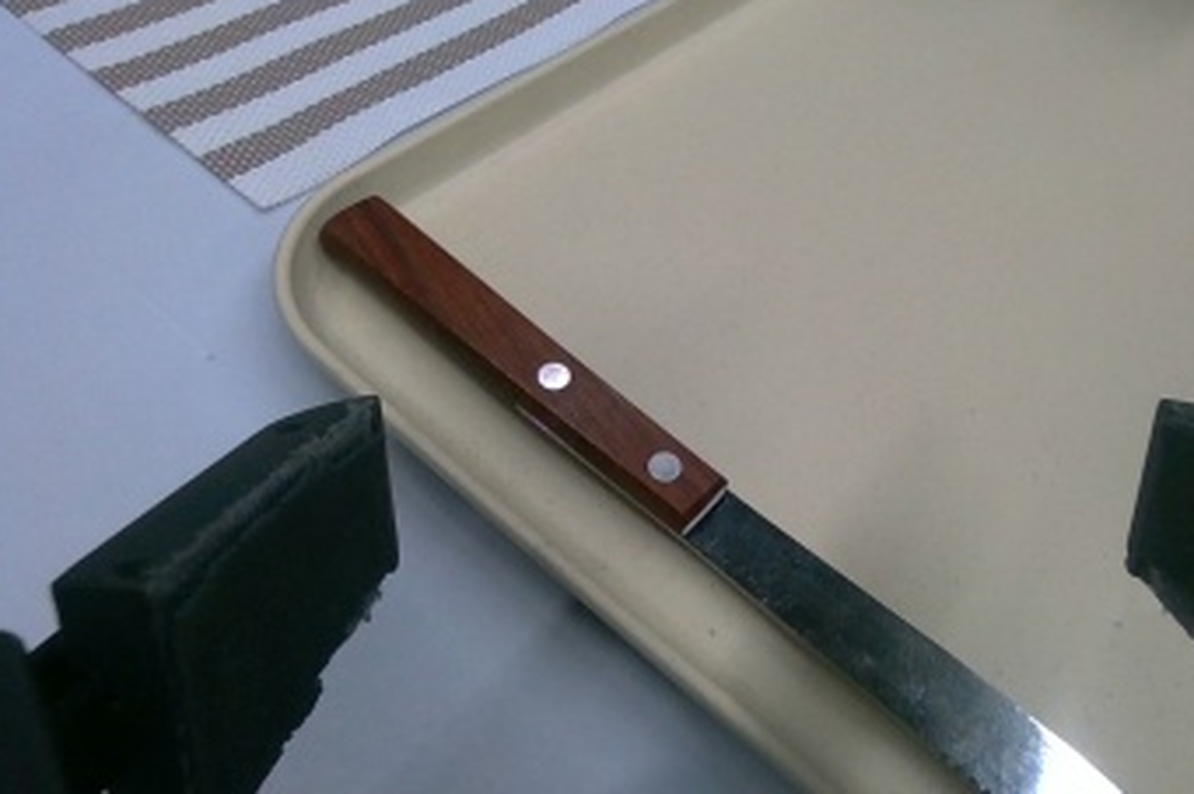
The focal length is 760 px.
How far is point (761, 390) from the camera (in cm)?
16.0
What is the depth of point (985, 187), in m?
0.210
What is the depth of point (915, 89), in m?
0.232
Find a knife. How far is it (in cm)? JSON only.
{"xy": [968, 725], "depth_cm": 12.1}
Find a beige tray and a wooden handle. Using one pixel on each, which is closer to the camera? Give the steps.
Beige tray: pixel (926, 204), depth ≈ 20.2 cm
Wooden handle: pixel (537, 372), depth ≈ 14.2 cm
Compare the depths: 14.2 < 20.2
Closer: wooden handle
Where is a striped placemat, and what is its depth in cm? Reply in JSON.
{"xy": [281, 57], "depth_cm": 20.5}
